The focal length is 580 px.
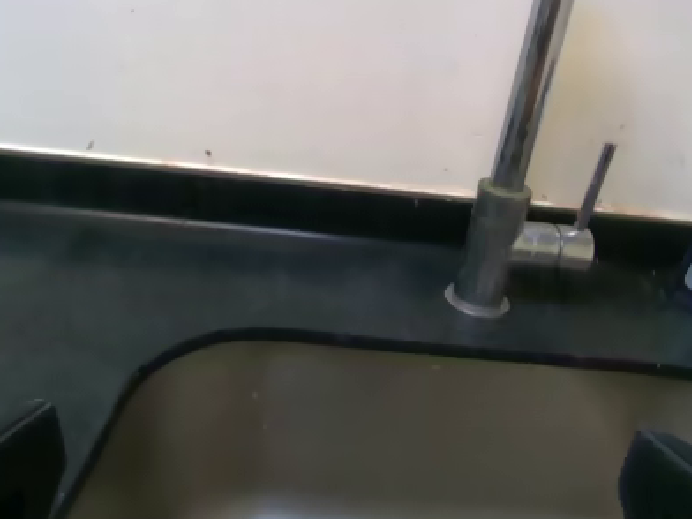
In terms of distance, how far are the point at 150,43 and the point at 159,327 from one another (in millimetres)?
230

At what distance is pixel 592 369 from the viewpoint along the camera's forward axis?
394 mm

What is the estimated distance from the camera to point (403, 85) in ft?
1.53

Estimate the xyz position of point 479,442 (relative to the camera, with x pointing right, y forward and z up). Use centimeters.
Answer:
(9.2, 40.4, -12.6)

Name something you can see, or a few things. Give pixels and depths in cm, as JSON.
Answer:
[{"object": "faucet", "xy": [530, 115], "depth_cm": 37.7}]

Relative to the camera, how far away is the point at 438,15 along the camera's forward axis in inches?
17.42

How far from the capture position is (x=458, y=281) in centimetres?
43.6

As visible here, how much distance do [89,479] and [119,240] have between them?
0.765 ft

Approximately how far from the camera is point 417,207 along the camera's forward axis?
0.50 m

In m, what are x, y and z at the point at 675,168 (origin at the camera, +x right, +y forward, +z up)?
(0.294, 0.513, 0.081)

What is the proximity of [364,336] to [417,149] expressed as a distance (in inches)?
7.38

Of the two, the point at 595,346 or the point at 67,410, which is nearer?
the point at 67,410

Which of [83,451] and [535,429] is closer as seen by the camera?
[83,451]

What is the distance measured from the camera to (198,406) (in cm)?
36.3

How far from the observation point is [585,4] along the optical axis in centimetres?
44.8

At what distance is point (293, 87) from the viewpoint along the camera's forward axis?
0.47 meters

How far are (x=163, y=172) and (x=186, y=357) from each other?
19.4 centimetres

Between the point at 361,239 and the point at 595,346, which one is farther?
the point at 361,239
